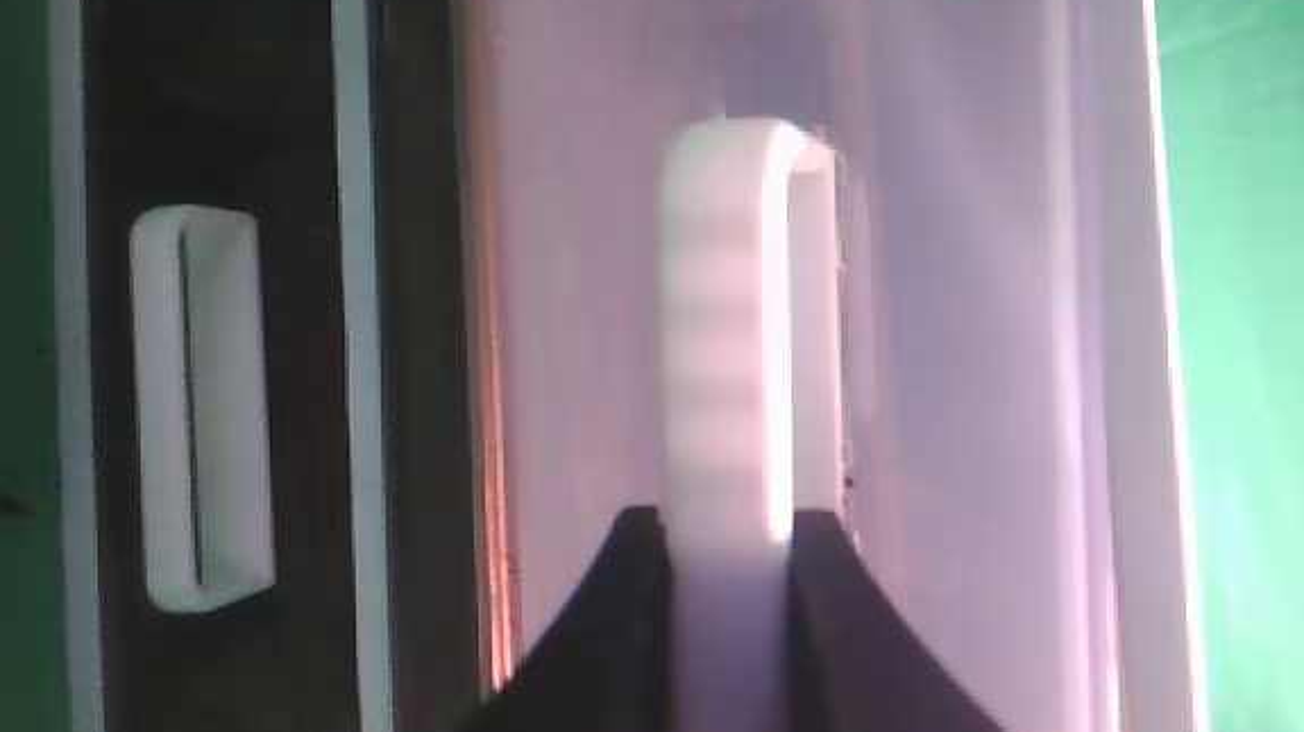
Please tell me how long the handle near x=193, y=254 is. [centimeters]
9.9cm
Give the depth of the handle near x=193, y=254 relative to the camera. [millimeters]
287mm
